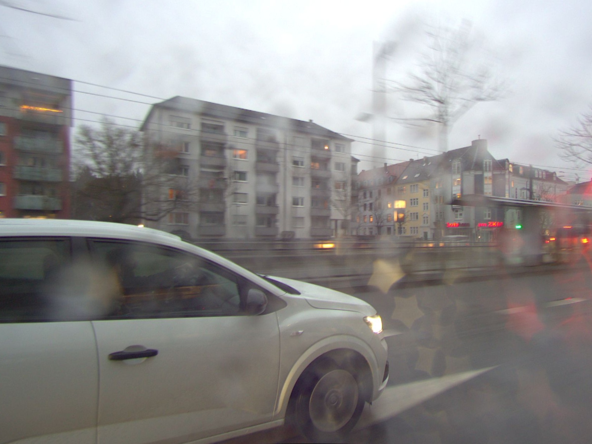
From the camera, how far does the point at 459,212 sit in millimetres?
72263

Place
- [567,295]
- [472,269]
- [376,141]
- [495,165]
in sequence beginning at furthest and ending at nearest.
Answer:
[495,165], [472,269], [376,141], [567,295]

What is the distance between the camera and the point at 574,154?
20.5 m

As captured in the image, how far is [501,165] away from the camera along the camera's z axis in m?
69.0

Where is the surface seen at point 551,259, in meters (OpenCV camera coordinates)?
(10.91, 1.55, 15.08)

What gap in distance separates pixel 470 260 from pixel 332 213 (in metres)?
40.6

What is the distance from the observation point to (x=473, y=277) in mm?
10657

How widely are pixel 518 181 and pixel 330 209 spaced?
49.7 m

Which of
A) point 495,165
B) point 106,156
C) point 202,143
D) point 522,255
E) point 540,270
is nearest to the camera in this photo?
point 540,270

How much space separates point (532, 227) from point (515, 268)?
9.23 feet

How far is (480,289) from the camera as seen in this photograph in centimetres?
863

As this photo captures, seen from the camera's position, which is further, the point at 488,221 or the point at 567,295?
the point at 488,221

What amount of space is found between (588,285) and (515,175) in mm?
77320

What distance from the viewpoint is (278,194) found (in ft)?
158

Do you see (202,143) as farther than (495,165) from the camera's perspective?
No

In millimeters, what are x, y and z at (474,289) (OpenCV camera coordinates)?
(4367, 1580, 8687)

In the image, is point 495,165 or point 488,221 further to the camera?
point 495,165

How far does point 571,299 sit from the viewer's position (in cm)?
769

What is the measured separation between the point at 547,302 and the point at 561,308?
1.95 feet

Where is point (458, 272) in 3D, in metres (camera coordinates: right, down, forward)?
(4.96, 1.48, 10.87)

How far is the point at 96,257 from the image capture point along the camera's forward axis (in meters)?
2.02

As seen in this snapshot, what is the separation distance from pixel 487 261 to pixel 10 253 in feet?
44.6

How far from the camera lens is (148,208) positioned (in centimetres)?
4397
